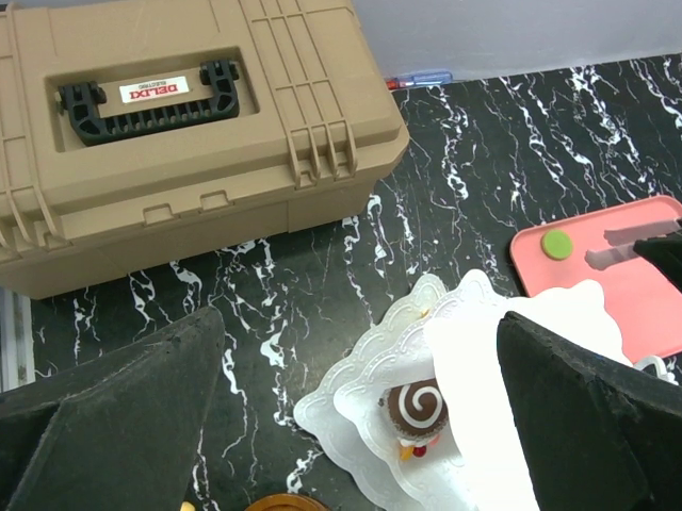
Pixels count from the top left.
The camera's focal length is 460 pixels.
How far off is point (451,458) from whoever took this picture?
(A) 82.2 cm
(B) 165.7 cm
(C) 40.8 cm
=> (C) 40.8 cm
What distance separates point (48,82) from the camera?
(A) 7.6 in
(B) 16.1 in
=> (B) 16.1 in
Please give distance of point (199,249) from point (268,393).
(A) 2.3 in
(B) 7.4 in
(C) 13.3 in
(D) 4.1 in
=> (B) 7.4 in
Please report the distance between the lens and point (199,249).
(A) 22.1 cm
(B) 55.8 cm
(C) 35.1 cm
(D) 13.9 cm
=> (B) 55.8 cm
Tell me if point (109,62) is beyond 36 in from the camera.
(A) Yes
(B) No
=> (B) No
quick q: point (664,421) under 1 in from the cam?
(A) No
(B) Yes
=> (A) No
